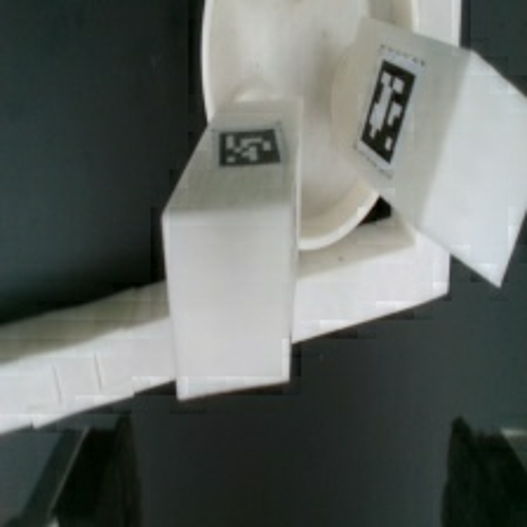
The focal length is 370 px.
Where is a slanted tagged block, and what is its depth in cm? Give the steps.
Position in the image: (229, 224)
Edge pixels: (165, 247), (294, 250)
Apparent size = √((294 - 165)² + (250 - 247)²) = 129 px
Physical size ≈ 3.6 cm
Distance from the camera = focal length · physical size / apparent size = 370 · 3.6 / 129 = 10.3 cm
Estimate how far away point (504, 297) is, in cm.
24.7
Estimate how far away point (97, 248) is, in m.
0.206
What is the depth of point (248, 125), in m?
0.138
